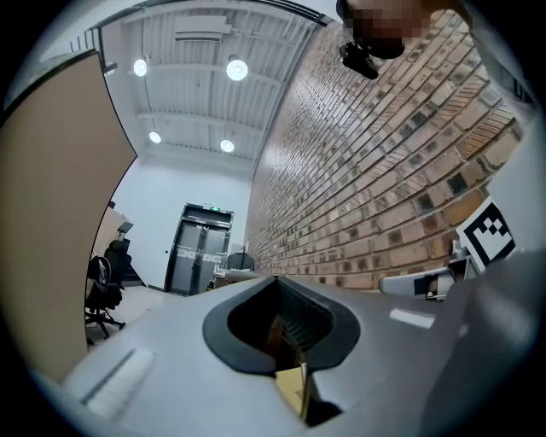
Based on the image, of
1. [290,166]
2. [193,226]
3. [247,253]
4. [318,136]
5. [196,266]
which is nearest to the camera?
[318,136]

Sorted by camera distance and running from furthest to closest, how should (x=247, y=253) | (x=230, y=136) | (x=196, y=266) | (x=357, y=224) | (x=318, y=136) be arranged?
1. (x=230, y=136)
2. (x=196, y=266)
3. (x=247, y=253)
4. (x=318, y=136)
5. (x=357, y=224)

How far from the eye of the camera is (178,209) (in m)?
3.954

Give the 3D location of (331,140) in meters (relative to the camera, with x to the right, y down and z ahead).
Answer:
(0.368, -0.485, 0.709)

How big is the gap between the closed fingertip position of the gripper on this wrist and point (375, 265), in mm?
438

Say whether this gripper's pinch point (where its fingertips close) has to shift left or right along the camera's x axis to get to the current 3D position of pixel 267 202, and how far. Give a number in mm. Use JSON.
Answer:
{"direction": "left", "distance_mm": 107}

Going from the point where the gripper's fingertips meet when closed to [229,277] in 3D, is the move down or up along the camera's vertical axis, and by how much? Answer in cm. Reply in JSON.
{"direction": "down", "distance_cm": 27.3}

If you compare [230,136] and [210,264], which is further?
[230,136]

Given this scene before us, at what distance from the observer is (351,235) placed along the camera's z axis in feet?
1.612

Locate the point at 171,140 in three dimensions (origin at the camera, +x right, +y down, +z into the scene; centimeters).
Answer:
(-448.1, -333.8, 425.7)

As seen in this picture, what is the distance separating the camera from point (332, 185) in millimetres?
664

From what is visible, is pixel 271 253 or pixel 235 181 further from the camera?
pixel 235 181

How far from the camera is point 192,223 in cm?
409.4

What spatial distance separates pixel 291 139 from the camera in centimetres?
149.5

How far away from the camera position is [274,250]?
4.451 ft

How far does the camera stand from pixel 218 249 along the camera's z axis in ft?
13.591

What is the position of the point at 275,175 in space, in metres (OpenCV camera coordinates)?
(0.038, -0.622, 1.889)

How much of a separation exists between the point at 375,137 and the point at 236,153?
5948 mm

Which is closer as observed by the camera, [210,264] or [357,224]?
[357,224]

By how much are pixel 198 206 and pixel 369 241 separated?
4.960m

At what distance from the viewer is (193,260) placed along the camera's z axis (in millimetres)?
3701

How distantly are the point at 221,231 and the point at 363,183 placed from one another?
455.9 centimetres

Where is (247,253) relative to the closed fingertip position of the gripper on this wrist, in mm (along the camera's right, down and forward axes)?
(-649, 863, 3004)

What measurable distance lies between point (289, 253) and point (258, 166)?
153.52 inches

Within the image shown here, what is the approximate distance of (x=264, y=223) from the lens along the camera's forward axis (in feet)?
6.461

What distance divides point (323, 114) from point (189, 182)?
5.158 meters

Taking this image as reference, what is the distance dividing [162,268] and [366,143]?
5132 mm
